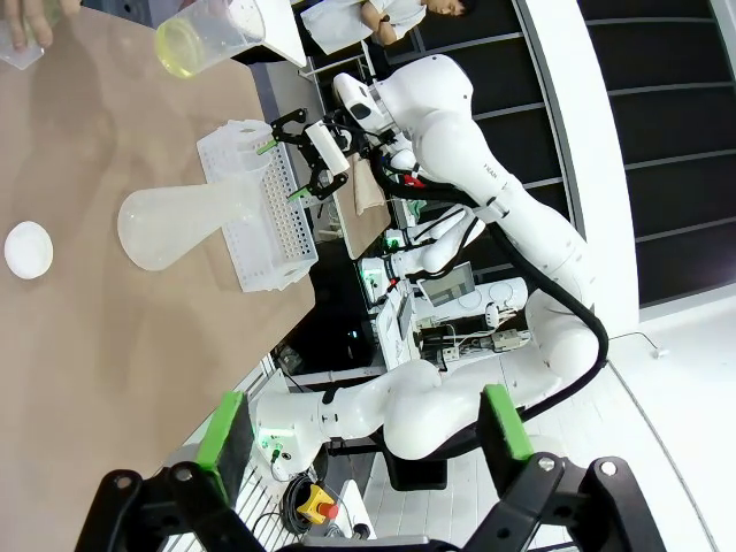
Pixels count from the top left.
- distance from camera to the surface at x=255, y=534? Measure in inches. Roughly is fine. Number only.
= 29
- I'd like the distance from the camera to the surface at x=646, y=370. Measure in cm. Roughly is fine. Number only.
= 334
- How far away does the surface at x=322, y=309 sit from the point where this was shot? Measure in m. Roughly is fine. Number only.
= 2.10
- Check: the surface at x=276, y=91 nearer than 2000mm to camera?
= No
